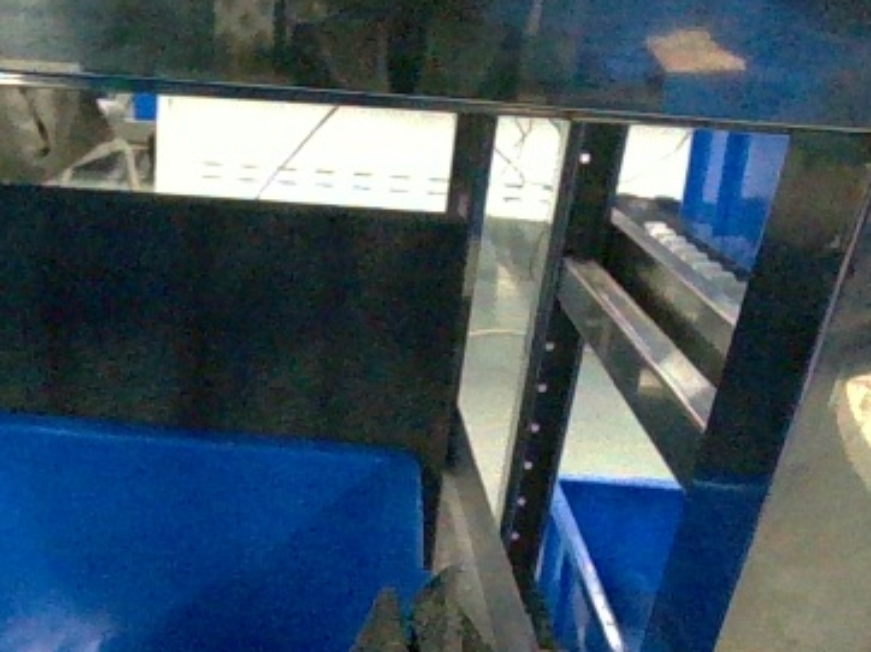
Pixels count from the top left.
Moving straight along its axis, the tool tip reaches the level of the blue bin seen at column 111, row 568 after 313 millimetres.
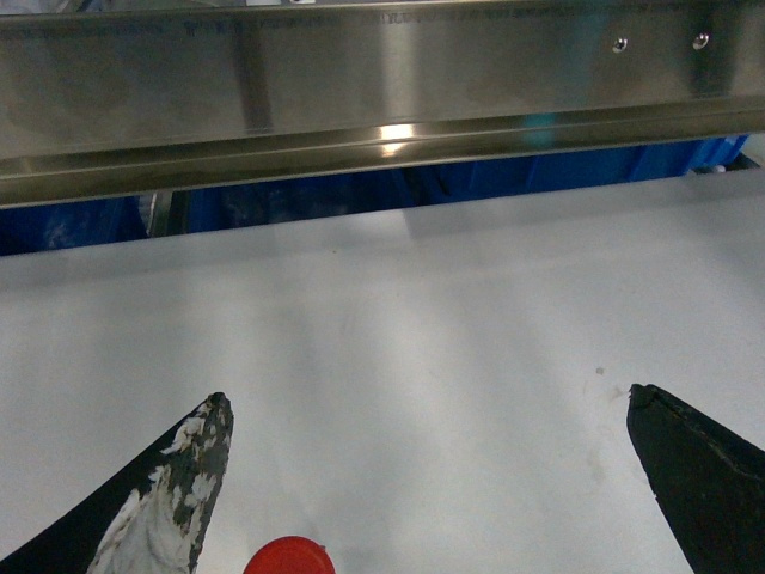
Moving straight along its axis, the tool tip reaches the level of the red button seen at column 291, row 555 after 37 millimetres.
